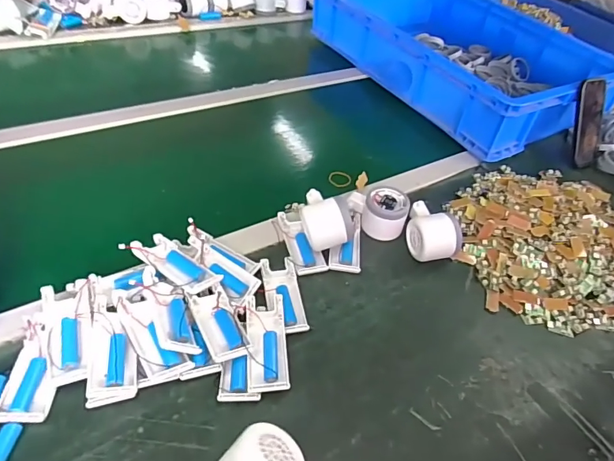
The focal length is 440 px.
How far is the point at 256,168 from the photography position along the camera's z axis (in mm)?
1048

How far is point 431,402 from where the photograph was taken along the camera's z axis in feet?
1.443

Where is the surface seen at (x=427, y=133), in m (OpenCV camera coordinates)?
(0.249, -0.200, 0.896)

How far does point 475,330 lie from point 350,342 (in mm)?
151

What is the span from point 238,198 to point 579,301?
0.747 m

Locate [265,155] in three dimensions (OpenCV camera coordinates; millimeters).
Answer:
(-94, -175, 1043)

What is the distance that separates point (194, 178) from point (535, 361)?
0.759 meters

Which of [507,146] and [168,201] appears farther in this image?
[168,201]

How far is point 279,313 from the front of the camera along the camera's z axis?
47.9 centimetres

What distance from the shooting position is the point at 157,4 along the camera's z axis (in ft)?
3.315

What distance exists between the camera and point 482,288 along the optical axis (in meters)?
0.551

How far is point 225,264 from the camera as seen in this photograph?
51.9cm

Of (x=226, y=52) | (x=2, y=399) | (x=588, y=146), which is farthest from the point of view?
(x=226, y=52)

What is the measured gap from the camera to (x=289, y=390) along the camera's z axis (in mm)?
434

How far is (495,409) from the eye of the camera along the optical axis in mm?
438

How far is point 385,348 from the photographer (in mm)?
483

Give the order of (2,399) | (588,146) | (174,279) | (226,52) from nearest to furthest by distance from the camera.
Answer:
(2,399), (174,279), (588,146), (226,52)

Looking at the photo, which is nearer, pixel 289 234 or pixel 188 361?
pixel 188 361

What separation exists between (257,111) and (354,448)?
763mm

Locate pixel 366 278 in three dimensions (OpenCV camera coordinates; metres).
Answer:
(0.075, 0.059, 0.545)

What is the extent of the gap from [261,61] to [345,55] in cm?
27.2

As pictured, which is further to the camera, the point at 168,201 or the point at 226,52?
the point at 226,52

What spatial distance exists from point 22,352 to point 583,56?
104.6 centimetres
